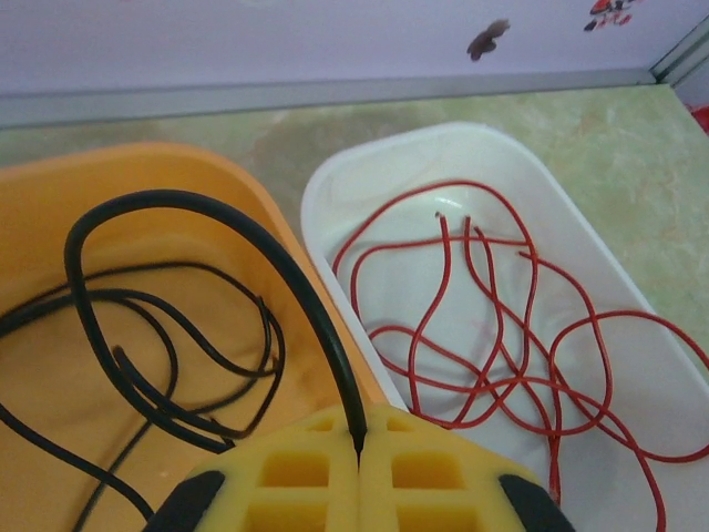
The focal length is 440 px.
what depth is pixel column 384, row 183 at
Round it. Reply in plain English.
Roughly 10 inches from the viewpoint.

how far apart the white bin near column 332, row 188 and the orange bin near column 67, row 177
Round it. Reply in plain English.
The distance is about 5 inches.

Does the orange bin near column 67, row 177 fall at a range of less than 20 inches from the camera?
yes

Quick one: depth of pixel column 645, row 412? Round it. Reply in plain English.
Maybe 10 inches.

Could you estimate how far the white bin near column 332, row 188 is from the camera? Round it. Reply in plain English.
Roughly 9 inches from the viewpoint.

